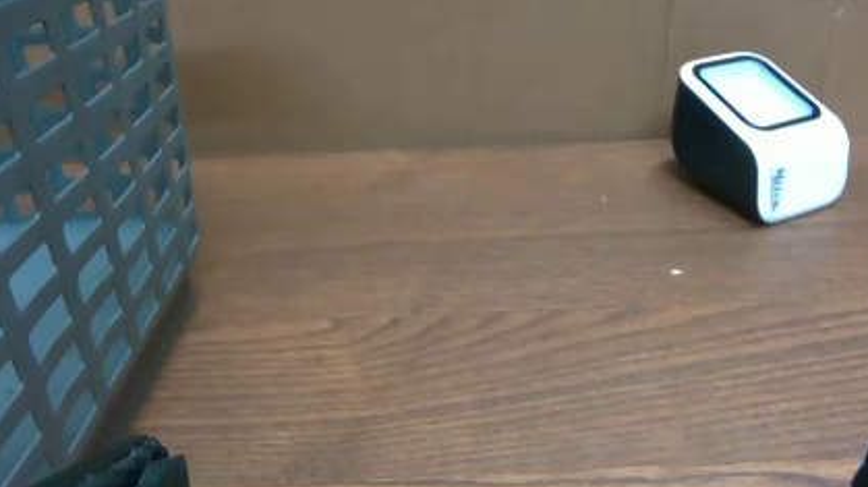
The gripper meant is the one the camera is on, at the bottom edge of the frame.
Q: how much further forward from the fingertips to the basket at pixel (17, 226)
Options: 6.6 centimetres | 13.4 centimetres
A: 13.4 centimetres
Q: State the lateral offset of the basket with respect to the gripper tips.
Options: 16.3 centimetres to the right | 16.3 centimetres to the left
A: 16.3 centimetres to the left
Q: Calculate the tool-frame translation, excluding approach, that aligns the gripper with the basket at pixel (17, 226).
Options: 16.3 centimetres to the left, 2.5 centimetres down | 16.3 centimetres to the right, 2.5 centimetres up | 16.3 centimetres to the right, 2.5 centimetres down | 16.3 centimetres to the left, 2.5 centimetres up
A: 16.3 centimetres to the left, 2.5 centimetres down
